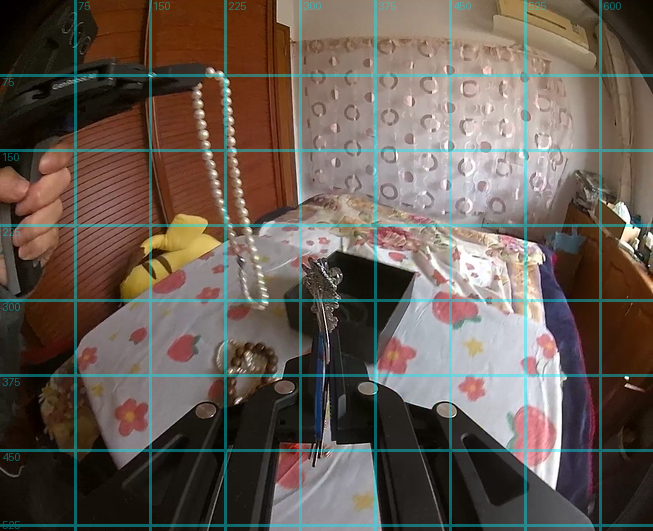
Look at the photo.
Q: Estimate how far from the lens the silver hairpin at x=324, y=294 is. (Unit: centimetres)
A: 12.8 centimetres
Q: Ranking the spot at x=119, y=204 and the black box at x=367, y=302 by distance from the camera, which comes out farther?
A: the spot at x=119, y=204
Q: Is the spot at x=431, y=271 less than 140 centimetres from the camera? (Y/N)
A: Y
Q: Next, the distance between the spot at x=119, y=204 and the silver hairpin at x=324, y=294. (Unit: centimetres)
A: 91.9 centimetres
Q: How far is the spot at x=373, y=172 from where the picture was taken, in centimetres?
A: 200.2 centimetres
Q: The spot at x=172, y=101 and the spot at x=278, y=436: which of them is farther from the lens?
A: the spot at x=172, y=101
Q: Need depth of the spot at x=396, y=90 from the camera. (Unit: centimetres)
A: 152.1 centimetres
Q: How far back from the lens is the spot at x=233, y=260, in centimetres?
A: 48.5 centimetres
